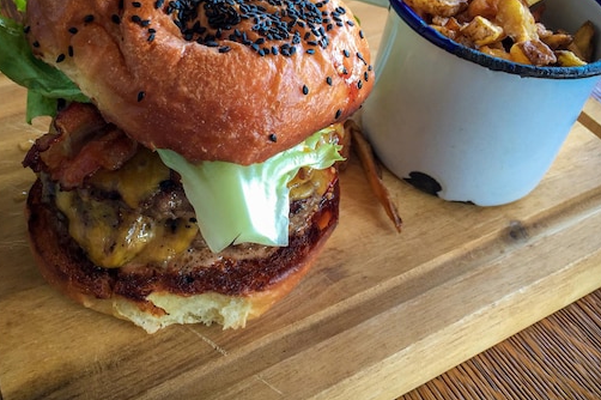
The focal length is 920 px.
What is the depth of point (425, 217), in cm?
36.8
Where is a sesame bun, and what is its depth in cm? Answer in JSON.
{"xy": [198, 41], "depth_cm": 28.8}
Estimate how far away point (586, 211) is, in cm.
37.3
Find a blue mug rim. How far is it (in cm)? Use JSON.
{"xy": [508, 65], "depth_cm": 32.0}
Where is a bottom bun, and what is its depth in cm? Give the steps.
Pixel: (180, 282)
Edges: (41, 272), (304, 272)
Size in the image = 304 - 41 = 263 px
True size ≈ 9.1 cm
Distance from the camera = focal length · true size / size in the image = 920 · 9.1 / 263 = 31.8 cm
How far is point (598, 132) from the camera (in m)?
0.41
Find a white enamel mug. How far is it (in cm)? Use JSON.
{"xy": [479, 94], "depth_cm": 33.3}
